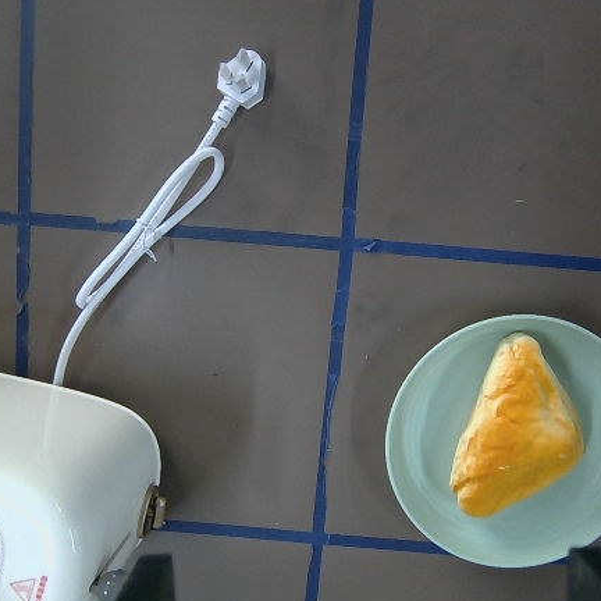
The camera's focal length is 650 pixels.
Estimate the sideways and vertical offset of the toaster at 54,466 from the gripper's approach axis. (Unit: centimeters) The gripper should go 16.8 cm to the left and 4.7 cm down.
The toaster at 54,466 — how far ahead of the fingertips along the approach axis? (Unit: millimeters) Looks like 217 mm.
